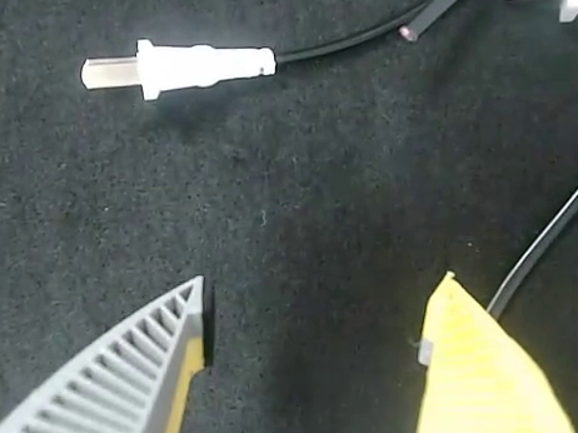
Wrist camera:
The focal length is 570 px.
Q1. What is the distance between the camera and the white two-prong plug near 178,66? Measure in cm.
A1. 15.8 centimetres

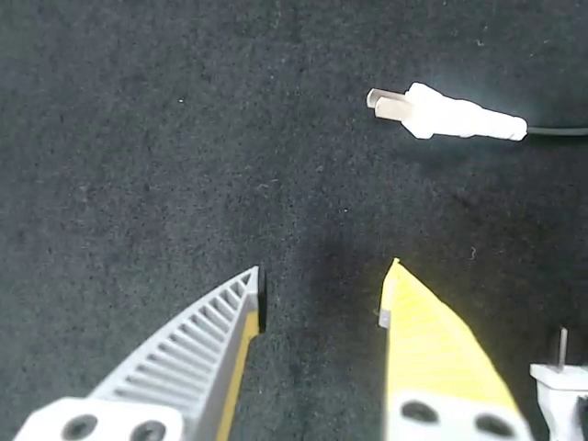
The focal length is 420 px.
Q2. What is the distance between the camera and the long moulded plug near 450,116? Measure in cm.
A2. 14.0 centimetres

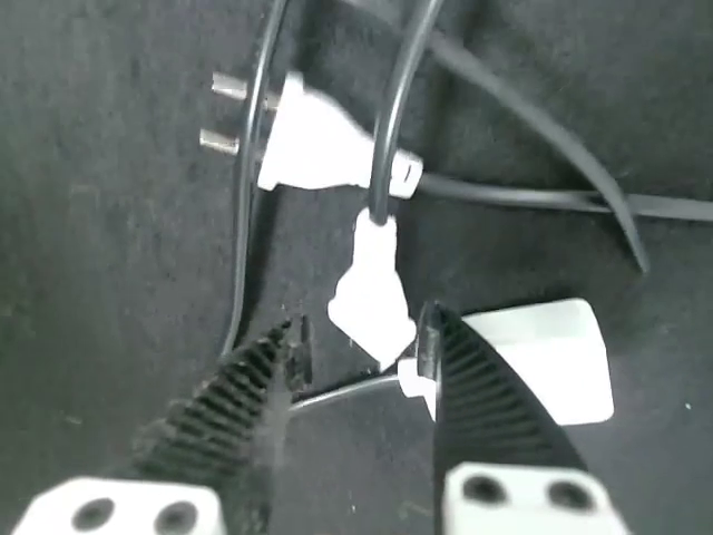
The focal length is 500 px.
Q3. What is the distance between the camera and the surface at 598,388? Measure in cm.
A3. 13.5 centimetres

